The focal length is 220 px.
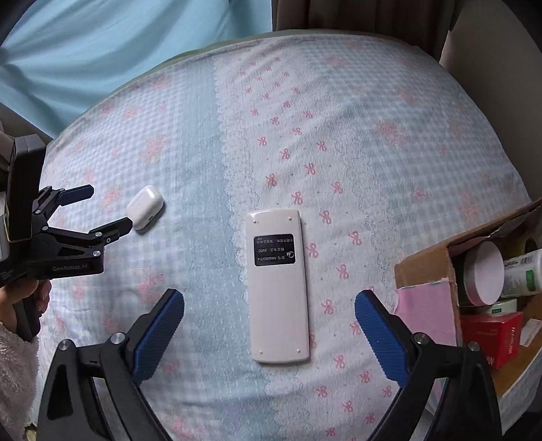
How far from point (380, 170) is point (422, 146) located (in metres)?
0.097

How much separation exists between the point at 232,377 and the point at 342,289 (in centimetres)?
15.1

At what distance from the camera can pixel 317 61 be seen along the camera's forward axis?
13.00 inches

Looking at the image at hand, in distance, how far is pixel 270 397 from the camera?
0.560ft

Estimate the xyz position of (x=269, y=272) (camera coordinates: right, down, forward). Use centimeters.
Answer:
(-0.2, 4.9, 20.4)

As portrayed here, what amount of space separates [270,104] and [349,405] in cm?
40.5

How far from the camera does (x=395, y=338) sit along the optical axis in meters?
0.065

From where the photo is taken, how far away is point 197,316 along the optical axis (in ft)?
0.687

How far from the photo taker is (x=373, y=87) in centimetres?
29.2

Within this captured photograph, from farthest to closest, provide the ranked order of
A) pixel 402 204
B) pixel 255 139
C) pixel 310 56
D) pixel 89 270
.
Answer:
pixel 310 56 → pixel 255 139 → pixel 402 204 → pixel 89 270

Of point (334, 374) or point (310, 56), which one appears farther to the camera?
point (310, 56)

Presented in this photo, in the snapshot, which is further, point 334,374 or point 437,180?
point 437,180

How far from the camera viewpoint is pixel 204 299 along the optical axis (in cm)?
21.6

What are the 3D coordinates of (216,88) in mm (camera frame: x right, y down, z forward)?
(-95, -237, 326)

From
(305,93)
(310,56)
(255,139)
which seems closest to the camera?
(255,139)

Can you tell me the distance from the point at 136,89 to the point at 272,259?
0.496 metres

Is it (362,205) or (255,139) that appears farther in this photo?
(255,139)

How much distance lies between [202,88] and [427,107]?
0.410 meters

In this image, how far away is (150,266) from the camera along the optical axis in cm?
23.3

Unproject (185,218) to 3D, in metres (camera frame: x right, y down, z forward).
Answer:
(-0.103, -0.004, 0.248)

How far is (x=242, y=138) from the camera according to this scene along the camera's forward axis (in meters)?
0.278

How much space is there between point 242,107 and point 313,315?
0.299 metres

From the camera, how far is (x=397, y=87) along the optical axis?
29.0 centimetres
